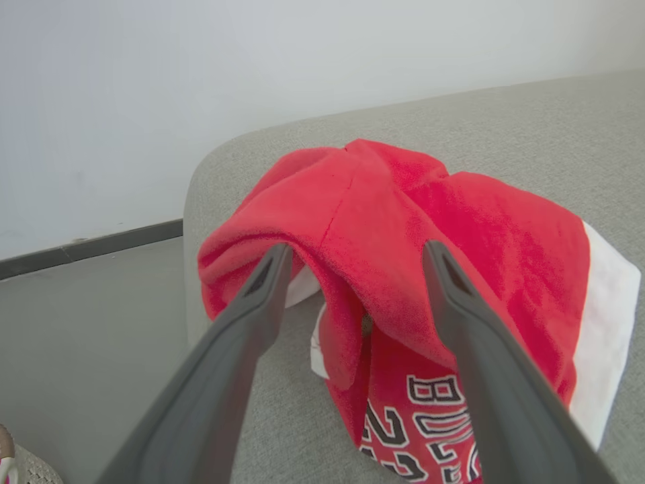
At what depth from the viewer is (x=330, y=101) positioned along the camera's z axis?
67.3 cm

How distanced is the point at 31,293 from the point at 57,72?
439 millimetres

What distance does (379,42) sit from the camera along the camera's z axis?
62.4 centimetres

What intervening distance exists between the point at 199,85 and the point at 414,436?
0.631m

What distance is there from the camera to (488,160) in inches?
11.75

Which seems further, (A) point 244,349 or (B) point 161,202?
(B) point 161,202

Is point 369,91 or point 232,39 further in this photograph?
point 369,91

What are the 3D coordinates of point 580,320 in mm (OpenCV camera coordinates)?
(143, 43, 174)

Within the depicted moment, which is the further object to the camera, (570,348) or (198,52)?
(198,52)

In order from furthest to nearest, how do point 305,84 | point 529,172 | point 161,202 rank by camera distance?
point 161,202
point 305,84
point 529,172

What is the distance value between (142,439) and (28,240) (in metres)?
0.840

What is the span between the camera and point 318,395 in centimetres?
17.4

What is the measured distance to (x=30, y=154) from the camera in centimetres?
59.1

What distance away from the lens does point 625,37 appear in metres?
0.748

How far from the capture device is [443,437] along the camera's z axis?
11.3 cm

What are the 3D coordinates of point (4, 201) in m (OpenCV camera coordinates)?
(-0.575, -0.073, 0.627)

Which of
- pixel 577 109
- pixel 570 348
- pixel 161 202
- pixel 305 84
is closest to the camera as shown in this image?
pixel 570 348

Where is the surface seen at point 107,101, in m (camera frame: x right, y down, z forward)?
(-0.346, -0.228, 0.575)

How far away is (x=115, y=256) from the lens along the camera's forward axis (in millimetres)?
761

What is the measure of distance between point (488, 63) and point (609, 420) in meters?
0.750

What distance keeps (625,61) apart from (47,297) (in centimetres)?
141.1

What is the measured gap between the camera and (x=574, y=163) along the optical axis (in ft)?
0.973

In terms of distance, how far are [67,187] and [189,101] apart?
0.924 ft
